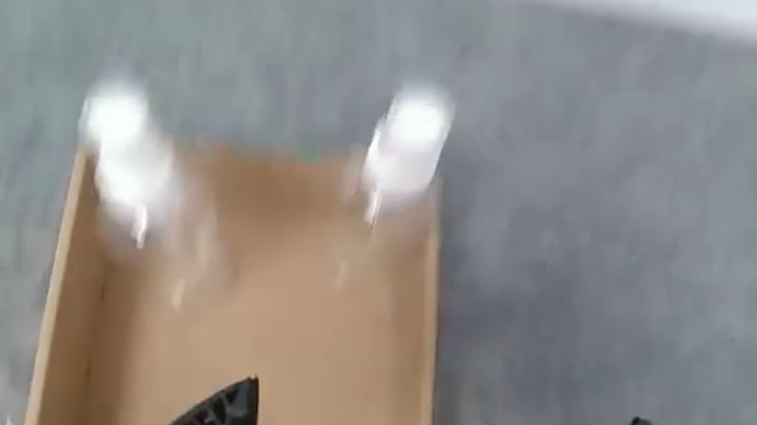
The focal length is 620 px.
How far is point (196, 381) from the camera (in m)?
0.295
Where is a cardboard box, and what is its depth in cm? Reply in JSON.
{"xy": [341, 358], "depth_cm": 30.5}
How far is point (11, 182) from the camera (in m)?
0.323
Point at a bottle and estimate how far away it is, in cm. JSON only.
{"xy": [156, 205], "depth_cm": 19.6}
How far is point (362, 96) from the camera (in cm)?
36.2
